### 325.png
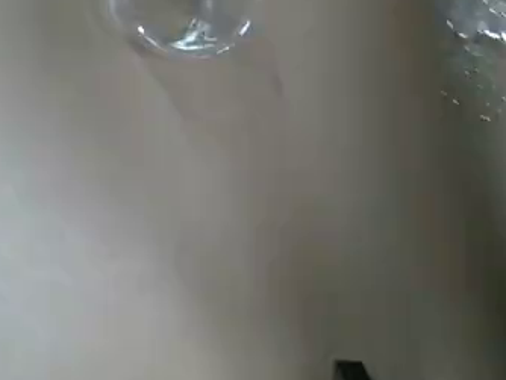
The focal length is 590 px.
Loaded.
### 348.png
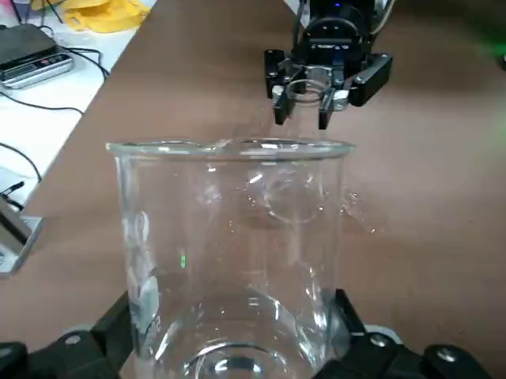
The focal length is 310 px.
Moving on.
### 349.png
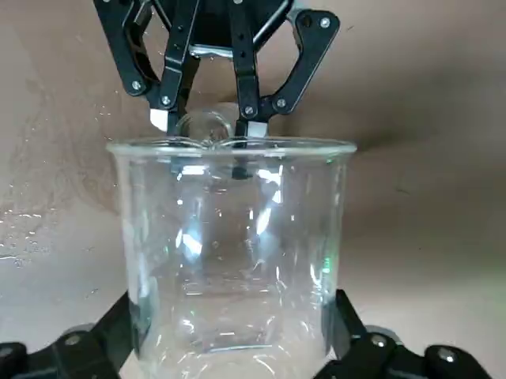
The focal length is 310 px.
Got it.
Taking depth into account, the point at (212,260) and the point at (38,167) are twenty-four centimetres apart.
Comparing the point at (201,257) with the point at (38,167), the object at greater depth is the point at (38,167).
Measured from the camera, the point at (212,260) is twenty-one centimetres away.
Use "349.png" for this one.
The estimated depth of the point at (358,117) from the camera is thirty-seven centimetres.
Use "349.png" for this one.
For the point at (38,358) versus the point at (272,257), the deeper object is the point at (272,257).
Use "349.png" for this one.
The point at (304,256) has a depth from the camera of twenty-four centimetres.
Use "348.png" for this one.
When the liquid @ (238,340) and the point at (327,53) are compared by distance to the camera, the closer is the liquid @ (238,340).
